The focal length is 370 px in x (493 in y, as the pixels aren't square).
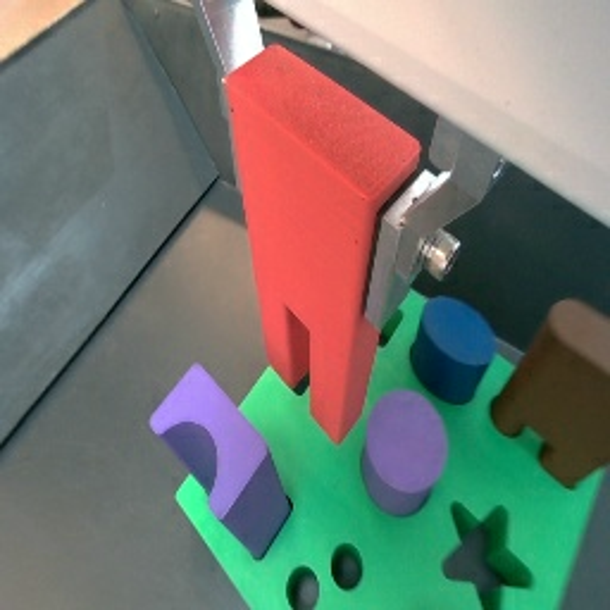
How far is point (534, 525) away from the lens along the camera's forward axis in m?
0.25

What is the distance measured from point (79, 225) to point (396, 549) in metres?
0.40

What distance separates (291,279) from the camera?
0.16 meters

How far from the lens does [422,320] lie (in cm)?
26.6

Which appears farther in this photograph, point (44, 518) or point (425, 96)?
point (44, 518)

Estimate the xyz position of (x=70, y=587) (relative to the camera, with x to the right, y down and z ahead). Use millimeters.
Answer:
(-189, 176, 305)

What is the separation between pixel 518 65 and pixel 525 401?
8.85 inches

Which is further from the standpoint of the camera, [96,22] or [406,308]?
[96,22]

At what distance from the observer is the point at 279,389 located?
0.31 m

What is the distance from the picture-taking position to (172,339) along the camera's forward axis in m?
0.40

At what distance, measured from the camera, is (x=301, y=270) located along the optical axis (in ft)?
0.49

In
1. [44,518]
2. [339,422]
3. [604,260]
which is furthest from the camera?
[44,518]

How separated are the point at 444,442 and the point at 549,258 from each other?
0.531 feet

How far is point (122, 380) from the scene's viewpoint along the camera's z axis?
383mm

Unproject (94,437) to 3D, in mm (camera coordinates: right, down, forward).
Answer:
(-199, 97, 359)

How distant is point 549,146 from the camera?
0.06 metres

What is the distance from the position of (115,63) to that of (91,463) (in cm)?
34.5

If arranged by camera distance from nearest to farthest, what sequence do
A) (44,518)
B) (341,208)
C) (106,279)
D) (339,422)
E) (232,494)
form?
(341,208), (232,494), (339,422), (44,518), (106,279)

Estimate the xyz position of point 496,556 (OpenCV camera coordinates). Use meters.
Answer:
(0.141, 0.134, 0.262)

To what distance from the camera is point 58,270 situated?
1.297 feet

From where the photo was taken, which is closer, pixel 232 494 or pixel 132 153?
pixel 232 494

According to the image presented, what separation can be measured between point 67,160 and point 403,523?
1.415 feet

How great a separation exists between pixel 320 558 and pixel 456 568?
4.47 inches
